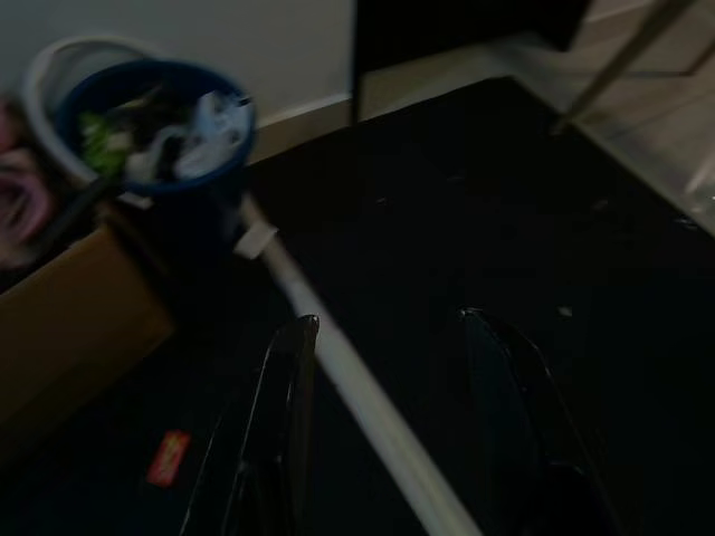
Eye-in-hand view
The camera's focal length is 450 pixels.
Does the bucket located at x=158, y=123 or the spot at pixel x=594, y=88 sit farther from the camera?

Probably the spot at pixel x=594, y=88.

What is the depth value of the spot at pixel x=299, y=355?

83 mm from the camera.

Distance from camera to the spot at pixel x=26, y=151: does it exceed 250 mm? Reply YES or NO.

YES

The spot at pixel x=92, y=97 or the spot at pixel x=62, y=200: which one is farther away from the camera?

It's the spot at pixel x=92, y=97.

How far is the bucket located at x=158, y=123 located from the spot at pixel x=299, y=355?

Just about 773 mm.

